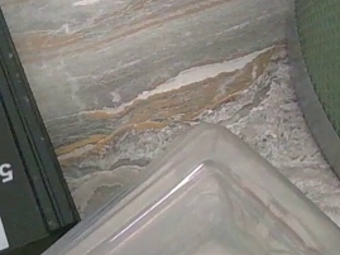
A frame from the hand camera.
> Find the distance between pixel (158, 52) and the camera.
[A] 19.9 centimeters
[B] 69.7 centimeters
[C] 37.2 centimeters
A
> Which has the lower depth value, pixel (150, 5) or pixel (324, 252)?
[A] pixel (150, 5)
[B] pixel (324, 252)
B
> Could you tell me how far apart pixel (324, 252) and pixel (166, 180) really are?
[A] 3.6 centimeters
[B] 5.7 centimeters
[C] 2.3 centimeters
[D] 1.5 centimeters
B
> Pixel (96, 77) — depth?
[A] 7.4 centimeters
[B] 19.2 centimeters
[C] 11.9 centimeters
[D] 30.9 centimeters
B
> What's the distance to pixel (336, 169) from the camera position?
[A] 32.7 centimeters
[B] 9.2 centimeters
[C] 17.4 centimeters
C
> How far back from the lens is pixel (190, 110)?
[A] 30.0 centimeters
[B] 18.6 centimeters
B
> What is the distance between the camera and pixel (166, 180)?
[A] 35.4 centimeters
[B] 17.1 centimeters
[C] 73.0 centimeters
B
